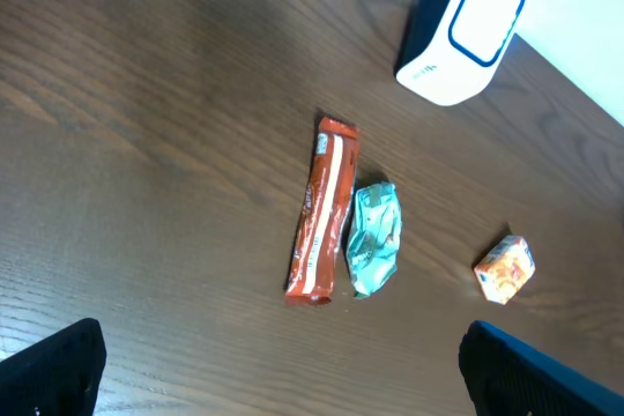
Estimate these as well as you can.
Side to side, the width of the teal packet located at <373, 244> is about 5 cm.
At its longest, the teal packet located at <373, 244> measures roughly 11 cm.
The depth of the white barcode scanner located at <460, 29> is 35 cm.
